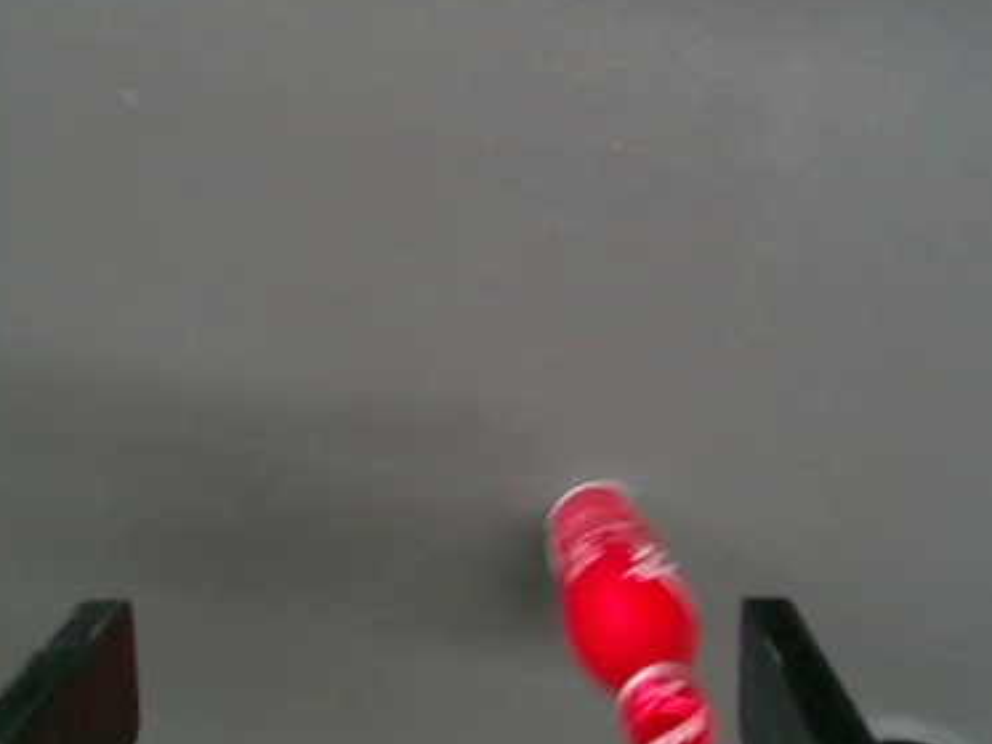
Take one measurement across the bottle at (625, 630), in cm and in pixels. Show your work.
Actual span ≈ 5.0 cm
Opposite edges: (576, 656), (692, 597)
Span in the image = √((692 - 576)² + (656 - 597)²) = 130 px
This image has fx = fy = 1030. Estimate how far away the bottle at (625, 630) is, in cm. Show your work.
Depth = focal length · actual span / span in the image = 1030 · 5.0 / 130 = 39.6 cm
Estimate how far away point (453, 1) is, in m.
0.48
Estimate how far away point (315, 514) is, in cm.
50.3
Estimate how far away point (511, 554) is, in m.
0.51
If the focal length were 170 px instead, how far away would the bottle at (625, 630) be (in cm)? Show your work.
Depth = focal length · actual span / span in the image = 170 · 5.0 / 130 = 6.5 cm
